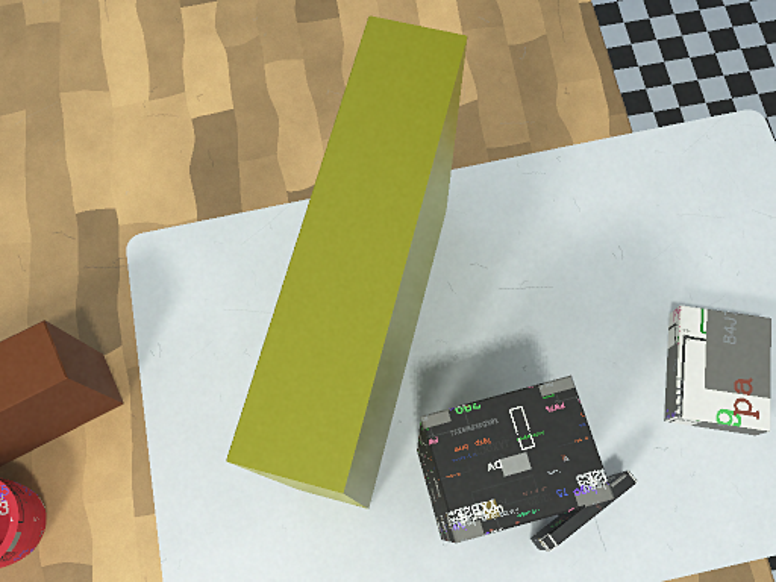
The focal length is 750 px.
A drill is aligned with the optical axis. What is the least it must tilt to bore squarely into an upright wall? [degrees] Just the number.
72
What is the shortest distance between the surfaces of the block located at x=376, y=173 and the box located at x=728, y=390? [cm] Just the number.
14.3
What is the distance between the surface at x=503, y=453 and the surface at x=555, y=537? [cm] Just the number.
10.5
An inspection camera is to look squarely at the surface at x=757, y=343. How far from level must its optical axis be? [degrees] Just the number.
90
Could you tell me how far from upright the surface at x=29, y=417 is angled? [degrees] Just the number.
0
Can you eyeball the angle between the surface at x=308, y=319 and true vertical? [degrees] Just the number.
90
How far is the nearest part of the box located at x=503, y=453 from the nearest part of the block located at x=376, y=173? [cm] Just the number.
1.8
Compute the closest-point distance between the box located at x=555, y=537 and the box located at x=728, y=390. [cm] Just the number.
4.4
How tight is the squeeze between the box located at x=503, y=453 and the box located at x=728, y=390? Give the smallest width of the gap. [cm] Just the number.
7.7
